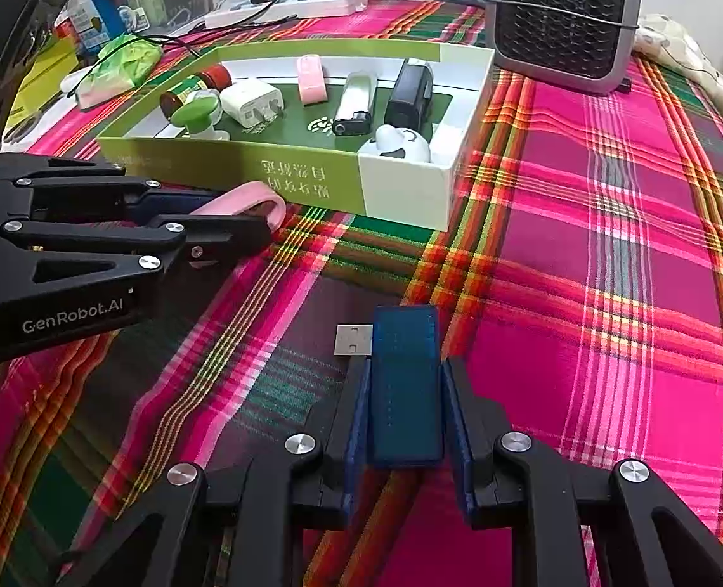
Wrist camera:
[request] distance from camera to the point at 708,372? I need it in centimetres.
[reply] 10.6
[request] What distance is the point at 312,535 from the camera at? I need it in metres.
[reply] 0.102
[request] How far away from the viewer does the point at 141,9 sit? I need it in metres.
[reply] 0.491
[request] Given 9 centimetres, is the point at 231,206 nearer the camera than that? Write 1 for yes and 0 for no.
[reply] 0
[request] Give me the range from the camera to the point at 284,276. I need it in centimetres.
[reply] 16.2
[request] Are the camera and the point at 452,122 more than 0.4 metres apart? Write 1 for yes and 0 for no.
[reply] 0
